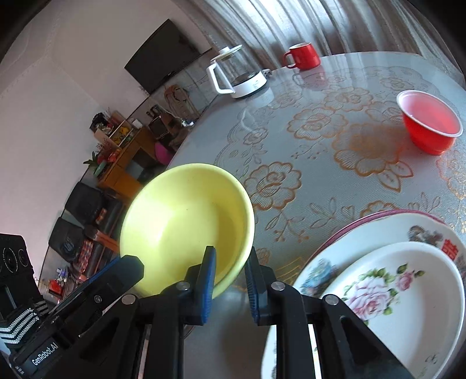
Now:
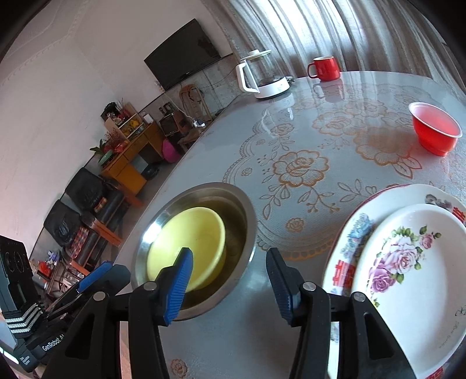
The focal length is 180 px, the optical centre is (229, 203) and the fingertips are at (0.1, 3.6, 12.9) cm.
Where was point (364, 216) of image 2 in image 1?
[324, 262]
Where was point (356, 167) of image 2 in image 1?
[333, 181]
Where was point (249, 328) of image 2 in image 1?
[226, 348]
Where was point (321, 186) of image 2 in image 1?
[291, 209]
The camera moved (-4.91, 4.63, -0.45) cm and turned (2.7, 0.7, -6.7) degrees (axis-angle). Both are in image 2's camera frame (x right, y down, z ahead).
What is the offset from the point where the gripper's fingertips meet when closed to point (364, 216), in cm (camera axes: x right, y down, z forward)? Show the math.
In image 1: (324, 262)
Lens distortion: too large to triangulate
Depth by eye ~ 11.7 cm
Right of the camera ~ 11.2 cm
Down from the camera ~ 1.1 cm
Offset = (right, down, depth) - fingertips = (11.2, 1.1, 11.7) - (0.1, 3.6, 12.9) = (11.1, -2.5, -1.2) cm
Between the fingers? no
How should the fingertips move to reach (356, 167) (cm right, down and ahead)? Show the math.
In image 1: (333, 181)
Lens distortion: too large to triangulate
Depth by eye ~ 19.5 cm
Right of the camera ~ 17.3 cm
Down from the camera ~ -4.9 cm
Offset = (right, down, depth) - fingertips = (17.3, -4.9, 19.5) - (0.1, 3.6, 12.9) = (17.2, -8.5, 6.6) cm
Between the fingers? no
